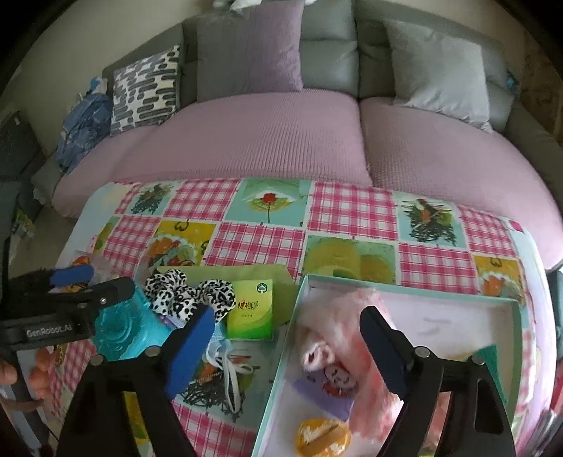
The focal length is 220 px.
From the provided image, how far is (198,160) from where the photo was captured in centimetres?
41.9

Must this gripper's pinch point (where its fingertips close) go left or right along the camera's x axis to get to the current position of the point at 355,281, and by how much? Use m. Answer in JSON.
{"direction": "right", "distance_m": 0.067}

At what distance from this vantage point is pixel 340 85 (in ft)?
2.011

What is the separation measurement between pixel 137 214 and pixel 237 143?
25.9 centimetres

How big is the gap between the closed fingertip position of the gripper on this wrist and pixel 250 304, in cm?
8.9

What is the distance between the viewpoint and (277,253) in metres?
0.266

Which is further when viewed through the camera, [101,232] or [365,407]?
[101,232]

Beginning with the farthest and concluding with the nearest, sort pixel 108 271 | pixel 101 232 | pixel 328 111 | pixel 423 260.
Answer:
pixel 328 111, pixel 101 232, pixel 108 271, pixel 423 260

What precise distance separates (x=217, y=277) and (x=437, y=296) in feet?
0.829

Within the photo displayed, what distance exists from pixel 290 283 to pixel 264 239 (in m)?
0.071

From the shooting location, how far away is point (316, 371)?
17.4 cm

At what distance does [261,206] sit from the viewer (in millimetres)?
307

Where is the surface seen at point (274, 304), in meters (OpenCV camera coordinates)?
(-0.012, 0.061, 0.229)

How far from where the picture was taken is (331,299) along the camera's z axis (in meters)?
0.200

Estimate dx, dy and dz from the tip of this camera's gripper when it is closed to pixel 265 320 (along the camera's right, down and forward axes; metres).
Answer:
(-0.021, 0.033, 0.071)

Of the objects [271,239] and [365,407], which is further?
[271,239]

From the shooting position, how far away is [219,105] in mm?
582

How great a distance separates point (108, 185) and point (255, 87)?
554mm

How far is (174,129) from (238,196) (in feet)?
1.521

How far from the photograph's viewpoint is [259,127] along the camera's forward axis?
1.480 ft

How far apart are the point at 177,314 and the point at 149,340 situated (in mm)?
36

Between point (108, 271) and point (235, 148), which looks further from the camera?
point (235, 148)

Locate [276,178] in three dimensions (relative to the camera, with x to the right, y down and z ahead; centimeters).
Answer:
(-1.5, -11.4, 34.1)

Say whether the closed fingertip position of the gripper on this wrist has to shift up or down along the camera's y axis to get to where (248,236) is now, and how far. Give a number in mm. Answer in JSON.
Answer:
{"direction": "up", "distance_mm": 51}

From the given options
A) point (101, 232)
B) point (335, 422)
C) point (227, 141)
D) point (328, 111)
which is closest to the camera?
point (335, 422)

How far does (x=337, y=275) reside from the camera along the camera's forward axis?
0.792ft

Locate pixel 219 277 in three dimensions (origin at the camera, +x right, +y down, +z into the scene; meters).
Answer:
(-0.080, 0.036, 0.252)
